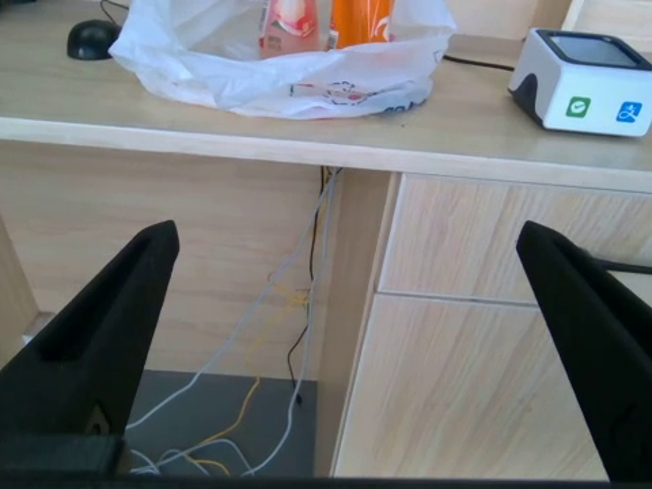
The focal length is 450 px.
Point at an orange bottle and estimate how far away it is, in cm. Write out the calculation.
Location: (353, 21)
Edges: (332, 24), (389, 24)
Apparent size = 389 - 332 = 57 px
Physical size ≈ 5.4 cm
Distance from the camera = focal length · physical size / apparent size = 450 · 5.4 / 57 = 42.6 cm
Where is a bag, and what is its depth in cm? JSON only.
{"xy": [224, 83], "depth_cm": 30.7}
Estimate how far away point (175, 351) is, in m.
1.275
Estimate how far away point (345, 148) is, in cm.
35.6
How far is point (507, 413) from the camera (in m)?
0.583
